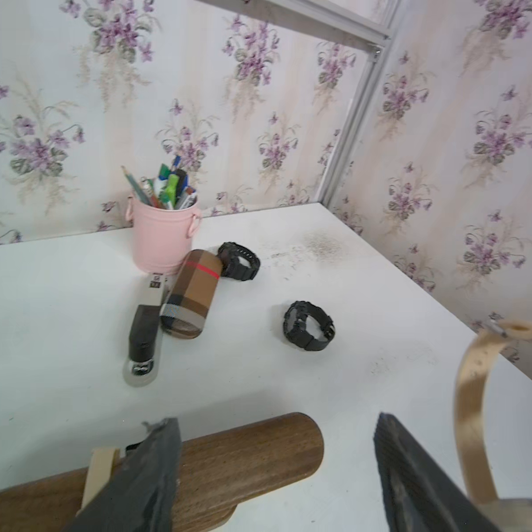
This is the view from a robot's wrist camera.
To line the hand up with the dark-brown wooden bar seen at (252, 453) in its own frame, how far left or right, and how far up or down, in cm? You'd move 2.3cm to the left and 15.6cm down.
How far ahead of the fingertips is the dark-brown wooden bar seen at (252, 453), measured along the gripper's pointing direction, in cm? Around 9.1cm to go.
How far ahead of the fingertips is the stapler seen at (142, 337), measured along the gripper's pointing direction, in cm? Around 19.3cm to go.
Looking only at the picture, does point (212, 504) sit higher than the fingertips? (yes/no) No.
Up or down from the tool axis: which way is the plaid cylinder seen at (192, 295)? It's down in the gripper's frame.
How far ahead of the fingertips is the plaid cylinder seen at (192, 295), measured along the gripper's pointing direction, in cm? Around 29.1cm to go.
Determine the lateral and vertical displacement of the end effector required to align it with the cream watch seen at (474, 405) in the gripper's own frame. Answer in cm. It's 8.6cm to the right and 2.5cm down in the gripper's frame.
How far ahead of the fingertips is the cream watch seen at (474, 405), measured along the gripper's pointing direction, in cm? Around 2.9cm to go.
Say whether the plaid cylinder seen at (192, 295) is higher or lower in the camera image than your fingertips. The plaid cylinder seen at (192, 295) is higher in the camera image.
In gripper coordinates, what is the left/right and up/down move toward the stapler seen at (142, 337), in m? To center the stapler seen at (142, 337) on the tool axis, the gripper moves 0.149m to the left and 0.126m down.
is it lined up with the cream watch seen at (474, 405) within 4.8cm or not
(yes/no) no
